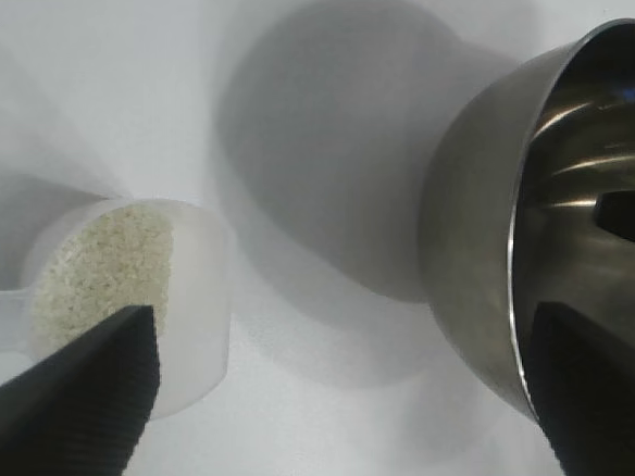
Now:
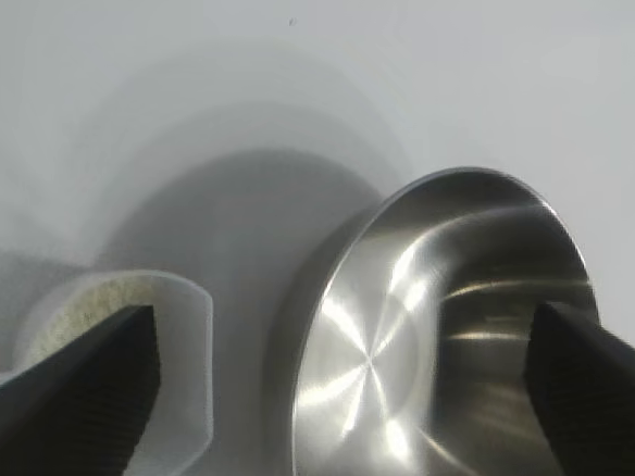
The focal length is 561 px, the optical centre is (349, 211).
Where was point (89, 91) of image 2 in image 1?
[106, 15]
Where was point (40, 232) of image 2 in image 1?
[49, 160]
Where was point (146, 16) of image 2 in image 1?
out of view
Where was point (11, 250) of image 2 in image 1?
[18, 177]
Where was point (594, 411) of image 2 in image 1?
on the gripper
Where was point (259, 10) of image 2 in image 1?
out of view
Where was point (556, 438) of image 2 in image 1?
on the gripper
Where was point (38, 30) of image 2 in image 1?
out of view
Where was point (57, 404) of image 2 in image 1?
on the gripper
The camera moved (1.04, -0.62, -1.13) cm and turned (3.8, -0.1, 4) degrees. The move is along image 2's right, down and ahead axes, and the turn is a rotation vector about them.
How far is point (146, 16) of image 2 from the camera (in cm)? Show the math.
Same point in image 1: out of view, so can't triangulate
Estimated depth ≈ 28.6 cm
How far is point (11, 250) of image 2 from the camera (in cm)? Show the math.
Same point in image 1: (18, 177)
Lens distortion: small
With the camera's turn undone = (18, 177) rotated by (-3.8, 0.1, -4) degrees = (19, 237)
Disparity in y = 237 − 250 = -13 px
Pixels from centre = 237 − 211 = 26 px
Depth = (focal length × move down − pixels from centre × move ahead) / disparity = (561 × (-0.62) − 26 × (-1.13)) / (-13) = (-347.82 − (-29.38)) / (-13) = -318.44 / (-13) = 24.5 cm
